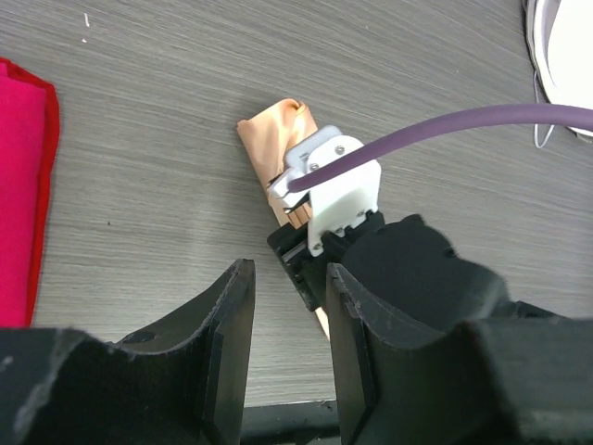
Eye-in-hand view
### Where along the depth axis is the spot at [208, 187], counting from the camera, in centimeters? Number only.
34.8

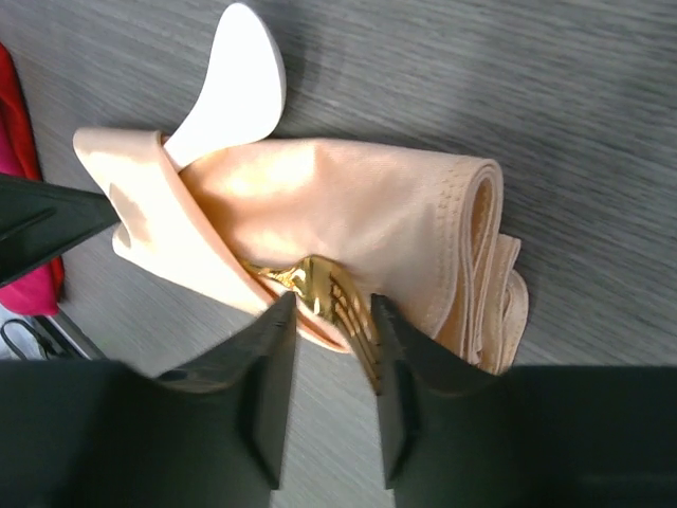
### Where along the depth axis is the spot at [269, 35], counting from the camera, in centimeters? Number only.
14.0

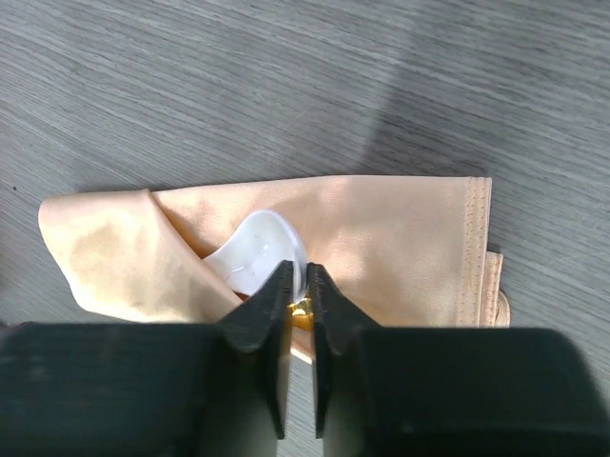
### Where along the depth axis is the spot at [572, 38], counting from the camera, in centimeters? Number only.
11.5

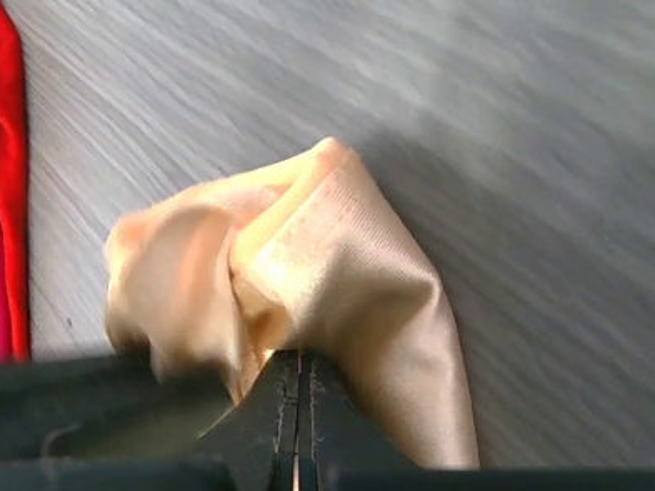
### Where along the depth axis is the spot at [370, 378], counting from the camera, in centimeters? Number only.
12.8

